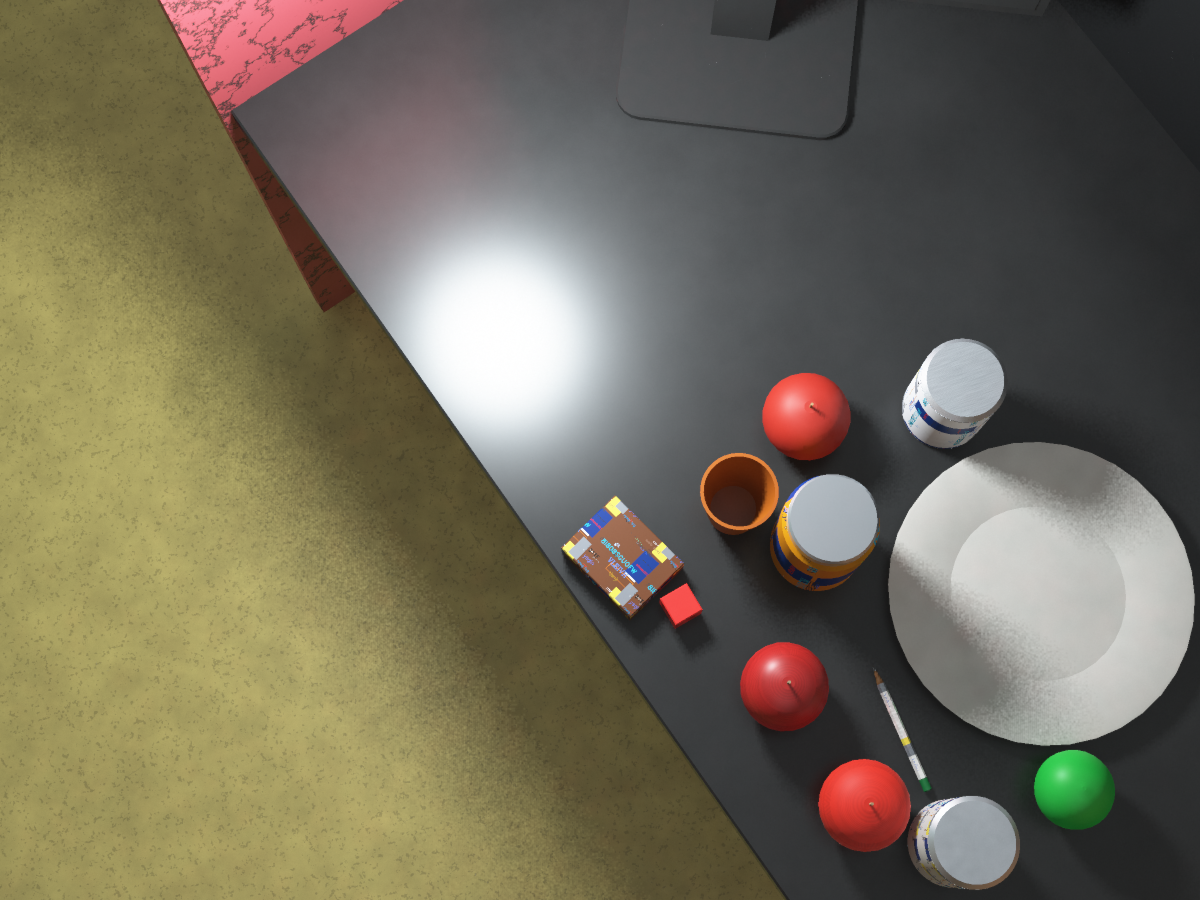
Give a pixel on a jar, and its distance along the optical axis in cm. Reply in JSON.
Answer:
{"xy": [824, 532], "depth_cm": 147.2}

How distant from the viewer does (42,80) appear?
2.390 m

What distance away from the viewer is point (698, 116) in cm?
168.9

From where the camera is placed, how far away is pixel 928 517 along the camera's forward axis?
1601 mm

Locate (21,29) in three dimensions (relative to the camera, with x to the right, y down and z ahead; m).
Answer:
(-0.774, -0.562, 2.406)

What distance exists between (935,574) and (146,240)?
1.221 metres

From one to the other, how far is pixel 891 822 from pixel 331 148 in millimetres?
798

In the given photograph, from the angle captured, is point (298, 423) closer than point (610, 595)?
No

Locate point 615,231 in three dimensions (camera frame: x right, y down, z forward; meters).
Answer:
(0.014, -0.203, 1.675)

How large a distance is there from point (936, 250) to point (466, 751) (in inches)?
35.40

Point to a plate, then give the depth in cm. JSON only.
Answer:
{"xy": [1041, 593], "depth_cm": 159.6}

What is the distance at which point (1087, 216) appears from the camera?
1.677 m

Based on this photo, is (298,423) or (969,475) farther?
(298,423)

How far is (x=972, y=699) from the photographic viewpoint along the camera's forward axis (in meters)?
1.566

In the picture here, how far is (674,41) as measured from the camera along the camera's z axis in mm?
1706

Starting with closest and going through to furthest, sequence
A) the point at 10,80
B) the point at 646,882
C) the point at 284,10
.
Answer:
1. the point at 284,10
2. the point at 646,882
3. the point at 10,80

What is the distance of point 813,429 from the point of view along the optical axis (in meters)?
1.563

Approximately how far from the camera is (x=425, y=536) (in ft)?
7.396

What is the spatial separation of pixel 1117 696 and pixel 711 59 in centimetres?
69.2
